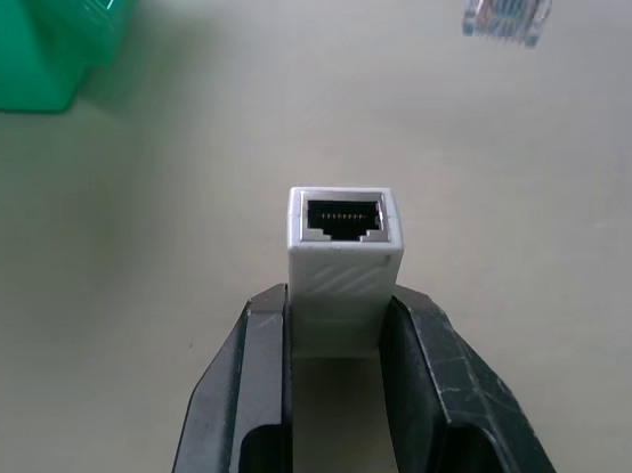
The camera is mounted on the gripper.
**Question:** What would the white coupler at 341,245 measure tip to tip?
1. 0.3cm
2. 1.6cm
3. 0.7cm
4. 3.4cm
**Answer:** 4. 3.4cm

**Question:** Width across the white coupler at 341,245, please.
**Answer:** 1.9cm

